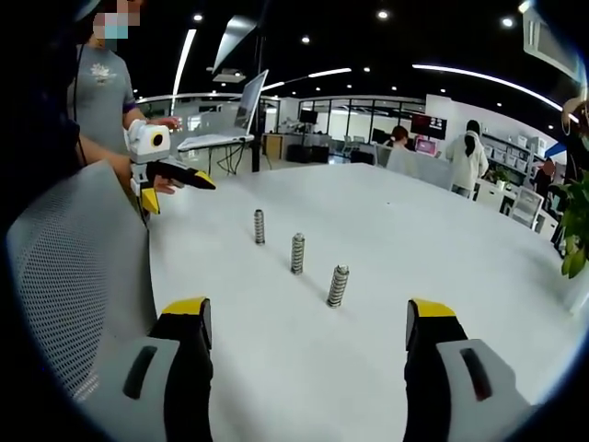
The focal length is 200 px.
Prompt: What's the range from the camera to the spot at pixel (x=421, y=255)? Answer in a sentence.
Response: The photo places the spot at pixel (x=421, y=255) at a depth of 31.6 cm.

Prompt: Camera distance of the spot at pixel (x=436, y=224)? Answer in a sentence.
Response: The distance between the lens and the spot at pixel (x=436, y=224) is 45.5 cm.

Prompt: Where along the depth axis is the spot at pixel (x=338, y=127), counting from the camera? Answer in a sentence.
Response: From where the picture was taken, the spot at pixel (x=338, y=127) is about 555.5 cm away.

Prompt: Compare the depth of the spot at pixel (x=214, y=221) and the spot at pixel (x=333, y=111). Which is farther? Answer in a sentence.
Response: Comparing how far the spot at pixel (x=214, y=221) and the spot at pixel (x=333, y=111) are from the camera, the farther is the spot at pixel (x=333, y=111).

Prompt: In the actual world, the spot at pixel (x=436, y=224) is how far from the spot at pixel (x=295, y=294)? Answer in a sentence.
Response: Going straight from the spot at pixel (x=436, y=224) to the spot at pixel (x=295, y=294) covers 45.5 cm.

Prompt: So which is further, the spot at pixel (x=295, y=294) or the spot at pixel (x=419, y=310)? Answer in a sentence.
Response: Between the spot at pixel (x=295, y=294) and the spot at pixel (x=419, y=310), the greater distance from the camera belongs to the spot at pixel (x=295, y=294).

